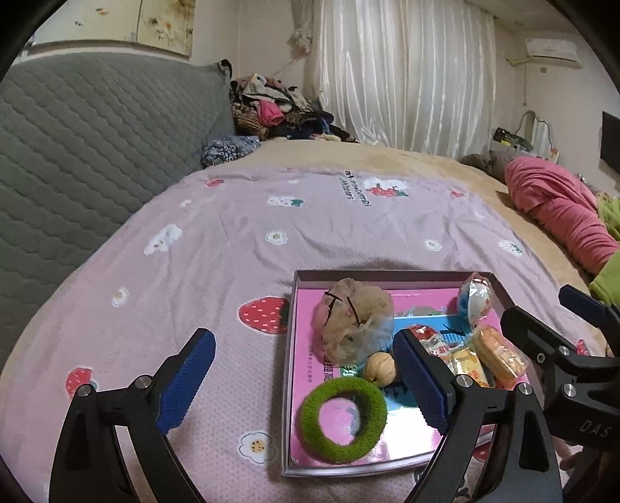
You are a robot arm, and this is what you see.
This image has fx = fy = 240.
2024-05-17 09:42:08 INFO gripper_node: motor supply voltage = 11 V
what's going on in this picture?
a robot or hand-held gripper is over a bed, near a shallow tray holding a few small items, with clothes and curtains in the background.
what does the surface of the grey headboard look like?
it has a quilted pattern of stitched lines.
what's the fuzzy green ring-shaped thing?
a fuzzy green ring, maybe a craft wreath
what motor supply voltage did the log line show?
11 V
Looking at this photo, what's the depth of the spot at pixel <154, 182> in inches? Just the number.
25.2
What is the depth value of the spot at pixel <224, 421> in inches? Just the number.
6.8
Check whether the distance from the camera to the strawberry-print bedspread at <232, 240> is below 30 inches.
yep
For the spot at pixel <400, 423> and the spot at pixel <430, 133>, whose distance to the camera is larger?
spot at pixel <430, 133>
